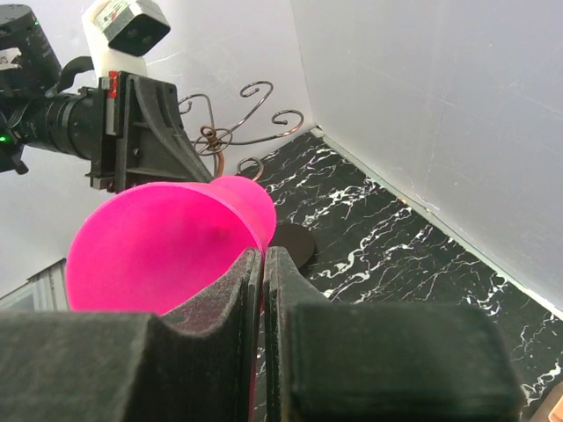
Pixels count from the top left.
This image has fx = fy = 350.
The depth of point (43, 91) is 29.0 centimeters.
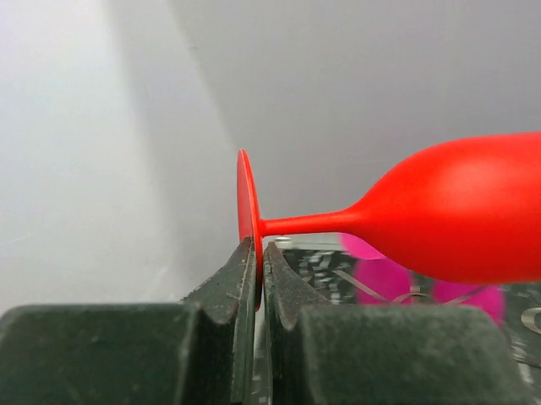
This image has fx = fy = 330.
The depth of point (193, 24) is 50.8 centimeters.
